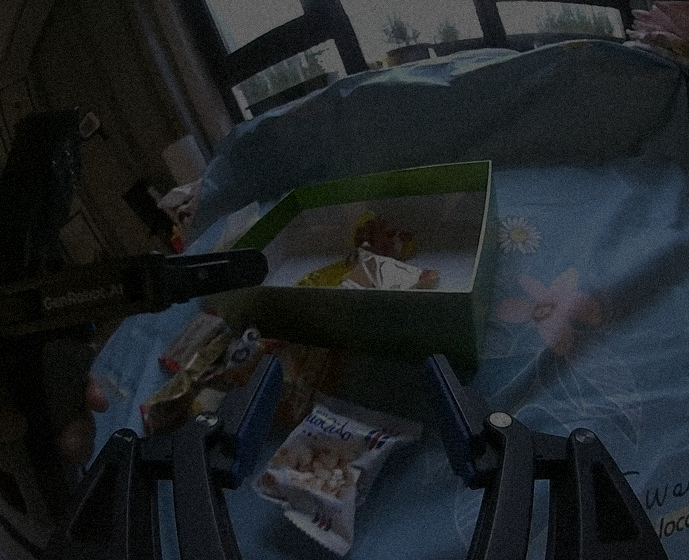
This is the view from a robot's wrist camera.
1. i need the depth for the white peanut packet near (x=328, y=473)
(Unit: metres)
0.136 metres.
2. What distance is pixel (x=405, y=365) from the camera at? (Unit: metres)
0.213 metres.
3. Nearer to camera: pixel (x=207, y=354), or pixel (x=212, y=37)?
Pixel (x=207, y=354).
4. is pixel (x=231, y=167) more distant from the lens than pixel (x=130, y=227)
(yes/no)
No.
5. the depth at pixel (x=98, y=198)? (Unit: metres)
1.584 metres.
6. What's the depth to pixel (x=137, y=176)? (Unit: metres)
1.373 metres.
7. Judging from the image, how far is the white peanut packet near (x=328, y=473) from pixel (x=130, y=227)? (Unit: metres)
2.180 metres.
